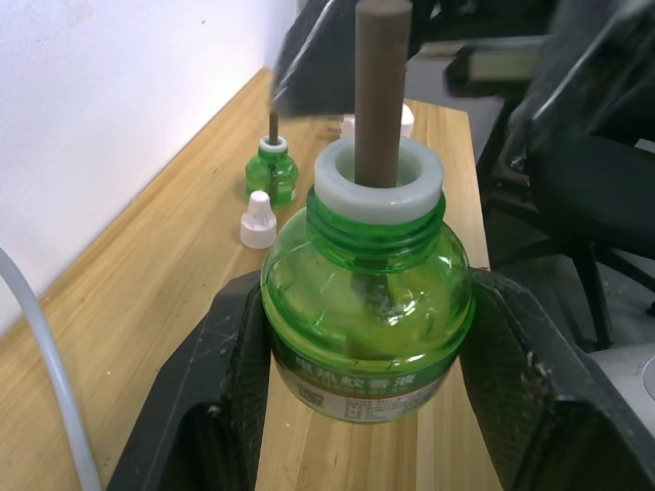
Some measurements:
**Question:** If someone wrongly assumed the green bottle @ 366,288 and the white cap @ 258,220 were equally far from the camera, would they overestimate or underestimate how big the green bottle @ 366,288 is compared with the white cap @ 258,220?
**Answer:** overestimate

**Question:** If this photo were flipped left to right, would the green bottle @ 366,288 appear to the right or left of the white cap @ 258,220?
**Answer:** left

**Question:** Would a robot be mistaken if it reported that the green bottle @ 366,288 appears right of the white cap @ 258,220 in the camera image?
**Answer:** no

**Question:** If someone wrongly assumed the white cap @ 258,220 and the green bottle @ 366,288 were equally far from the camera, would they overestimate or underestimate how big the white cap @ 258,220 is compared with the green bottle @ 366,288?
**Answer:** underestimate

